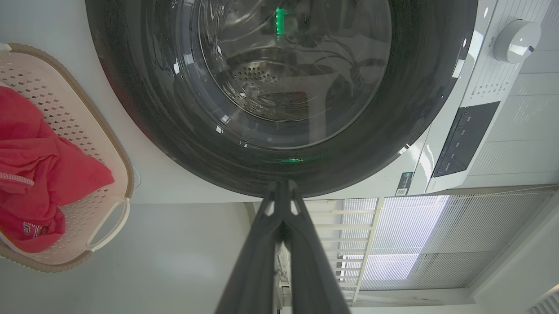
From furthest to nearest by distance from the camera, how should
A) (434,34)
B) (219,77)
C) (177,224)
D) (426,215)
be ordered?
(426,215) > (177,224) > (219,77) > (434,34)

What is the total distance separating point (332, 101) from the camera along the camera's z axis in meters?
0.352

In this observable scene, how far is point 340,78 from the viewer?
328mm

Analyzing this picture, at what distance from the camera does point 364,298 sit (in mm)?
2425

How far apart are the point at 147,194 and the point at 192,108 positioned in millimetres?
271

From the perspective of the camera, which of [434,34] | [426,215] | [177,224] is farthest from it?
[426,215]

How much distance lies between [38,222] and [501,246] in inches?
120.60

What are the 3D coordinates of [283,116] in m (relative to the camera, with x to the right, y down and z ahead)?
(0.007, -0.072, 0.388)

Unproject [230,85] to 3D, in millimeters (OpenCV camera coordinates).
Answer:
(-84, -125, 374)

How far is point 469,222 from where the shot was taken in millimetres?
1840

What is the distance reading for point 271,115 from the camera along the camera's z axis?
1.281ft

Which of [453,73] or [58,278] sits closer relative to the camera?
[453,73]

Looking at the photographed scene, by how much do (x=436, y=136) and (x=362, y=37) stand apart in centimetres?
23.4

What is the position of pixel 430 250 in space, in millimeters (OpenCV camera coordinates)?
(1451, 904, 2067)

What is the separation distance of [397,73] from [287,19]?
0.175m

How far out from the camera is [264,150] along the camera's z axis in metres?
0.393

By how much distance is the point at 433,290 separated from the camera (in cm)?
238.2

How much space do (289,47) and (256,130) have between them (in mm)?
150

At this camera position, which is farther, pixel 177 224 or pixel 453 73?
pixel 177 224

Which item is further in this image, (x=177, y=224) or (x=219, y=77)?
(x=177, y=224)

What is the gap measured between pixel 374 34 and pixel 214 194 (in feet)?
1.392

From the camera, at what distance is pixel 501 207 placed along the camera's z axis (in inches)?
68.37

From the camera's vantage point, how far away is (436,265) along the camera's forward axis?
7.140 ft
